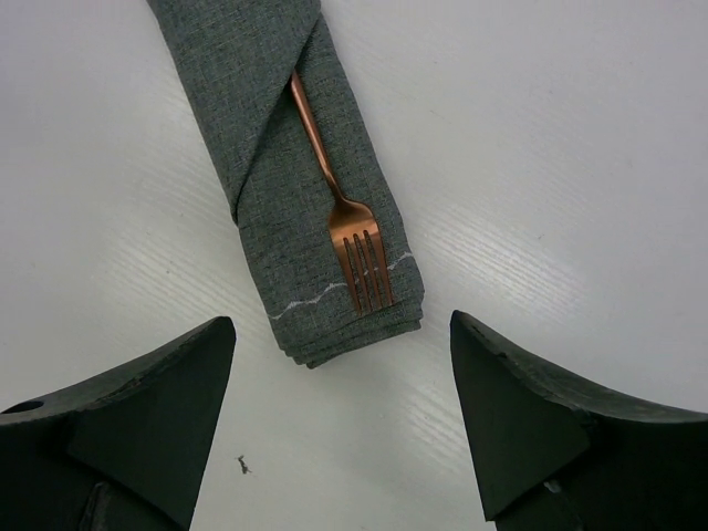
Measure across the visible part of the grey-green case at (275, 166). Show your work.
True span ~ 8.4 cm
Edge pixels: (222, 187), (367, 132)
Apparent span = sqrt((367 - 222)**2 + (187 - 132)**2) = 155 px
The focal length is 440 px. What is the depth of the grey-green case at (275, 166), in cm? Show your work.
Distance from the camera = focal length * true span / apparent span = 440 * 8.4 / 155 = 23.8 cm
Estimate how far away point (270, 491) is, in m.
0.272
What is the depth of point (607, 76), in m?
0.251
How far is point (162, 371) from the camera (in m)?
0.096
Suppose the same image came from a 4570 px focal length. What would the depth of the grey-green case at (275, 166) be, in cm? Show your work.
Distance from the camera = focal length * true span / apparent span = 4570 * 8.4 / 155 = 247.7 cm
